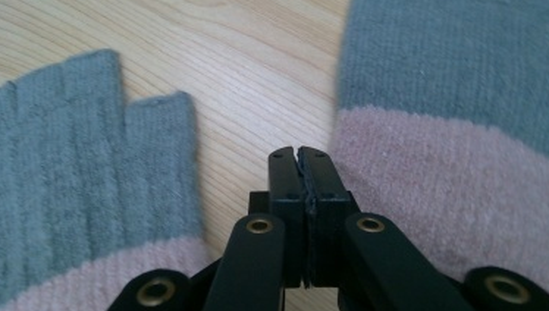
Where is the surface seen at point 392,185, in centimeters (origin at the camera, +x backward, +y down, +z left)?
(-9.7, 0.9, -3.6)

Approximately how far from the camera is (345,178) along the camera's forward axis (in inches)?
3.90

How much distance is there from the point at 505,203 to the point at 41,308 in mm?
146

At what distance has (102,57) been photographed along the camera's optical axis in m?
0.148

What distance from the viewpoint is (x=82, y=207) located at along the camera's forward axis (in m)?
0.113

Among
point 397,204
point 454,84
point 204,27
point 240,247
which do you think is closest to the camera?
point 240,247

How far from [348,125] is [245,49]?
0.067 metres

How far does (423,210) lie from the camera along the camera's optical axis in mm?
94

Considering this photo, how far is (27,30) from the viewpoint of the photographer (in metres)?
0.165

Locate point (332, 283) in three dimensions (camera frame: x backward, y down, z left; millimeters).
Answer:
(-78, 31, -14)

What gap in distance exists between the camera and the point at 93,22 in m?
0.164

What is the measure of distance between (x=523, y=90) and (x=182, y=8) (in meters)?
0.154

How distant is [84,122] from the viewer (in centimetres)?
13.2

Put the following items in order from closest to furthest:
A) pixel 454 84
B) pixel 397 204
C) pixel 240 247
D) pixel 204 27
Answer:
1. pixel 240 247
2. pixel 397 204
3. pixel 454 84
4. pixel 204 27

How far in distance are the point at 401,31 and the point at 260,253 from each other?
0.117 metres

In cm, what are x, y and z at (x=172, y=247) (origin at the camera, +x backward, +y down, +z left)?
(-10.5, 3.0, 3.4)

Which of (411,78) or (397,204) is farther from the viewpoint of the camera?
(411,78)

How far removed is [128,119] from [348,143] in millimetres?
91

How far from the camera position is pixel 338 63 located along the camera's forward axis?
0.470 feet

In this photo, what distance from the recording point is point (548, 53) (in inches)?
4.81

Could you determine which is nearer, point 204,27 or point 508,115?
point 508,115

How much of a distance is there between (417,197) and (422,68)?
0.178 feet

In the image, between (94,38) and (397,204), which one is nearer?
(397,204)
